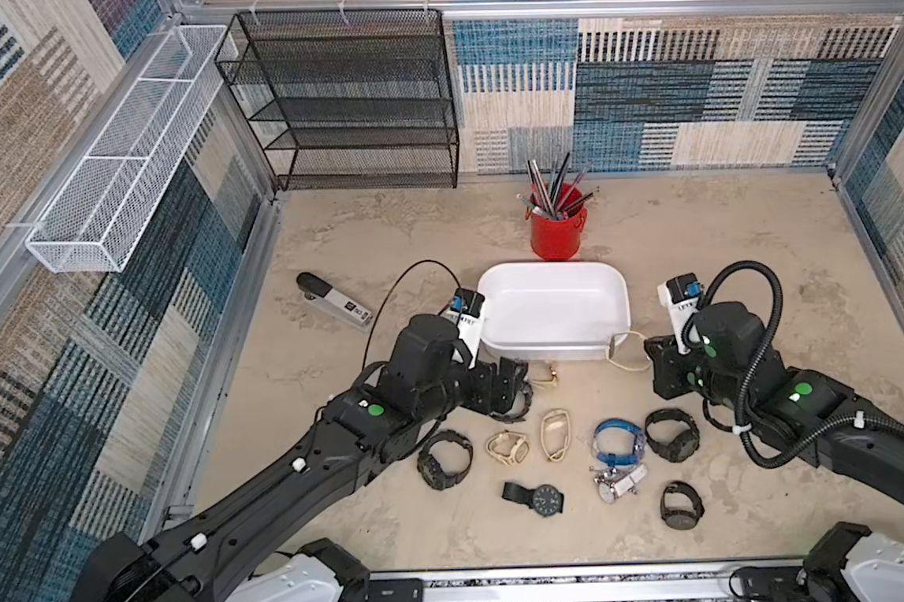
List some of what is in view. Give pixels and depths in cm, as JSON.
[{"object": "black flat analog watch", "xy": [545, 499], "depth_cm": 83.2}, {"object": "black wire mesh shelf", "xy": [331, 99], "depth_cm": 112.3}, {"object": "dark brown round watch", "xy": [676, 518], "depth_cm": 79.9}, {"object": "red metal pen bucket", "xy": [557, 236], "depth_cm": 110.8}, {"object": "silver metal watch", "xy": [611, 484], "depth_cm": 82.1}]
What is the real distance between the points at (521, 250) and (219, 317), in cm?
56.0
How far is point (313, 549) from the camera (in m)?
0.667
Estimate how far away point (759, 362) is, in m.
0.603
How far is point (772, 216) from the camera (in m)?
1.163
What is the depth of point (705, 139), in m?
1.220
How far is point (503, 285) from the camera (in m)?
1.023
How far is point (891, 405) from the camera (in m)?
0.924
